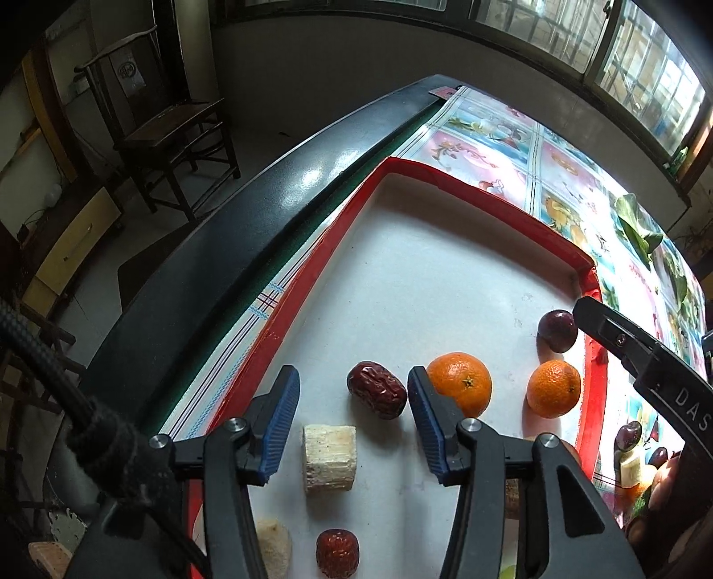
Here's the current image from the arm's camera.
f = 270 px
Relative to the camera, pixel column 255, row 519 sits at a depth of 0.098m.
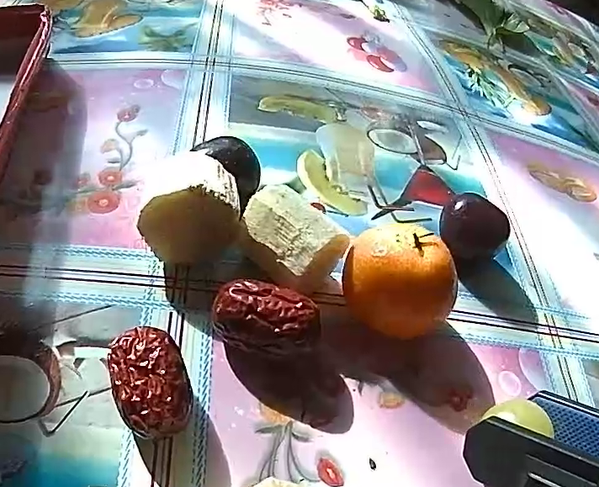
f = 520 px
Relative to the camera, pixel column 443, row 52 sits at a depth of 0.354m.
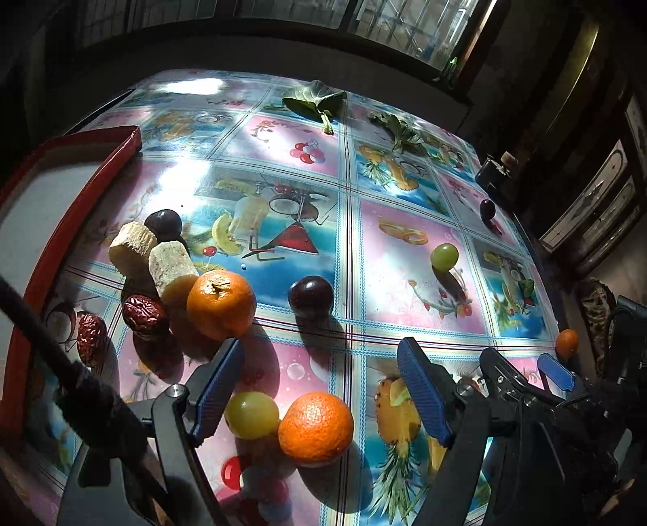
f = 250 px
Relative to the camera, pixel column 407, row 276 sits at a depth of 0.189m.
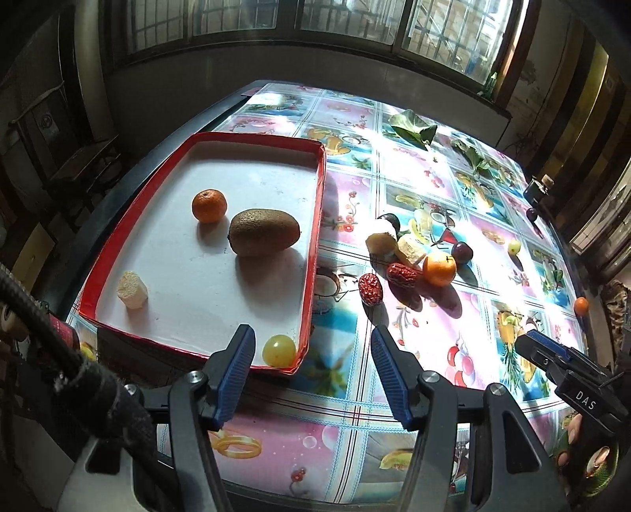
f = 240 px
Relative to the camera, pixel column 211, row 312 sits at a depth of 0.182m.
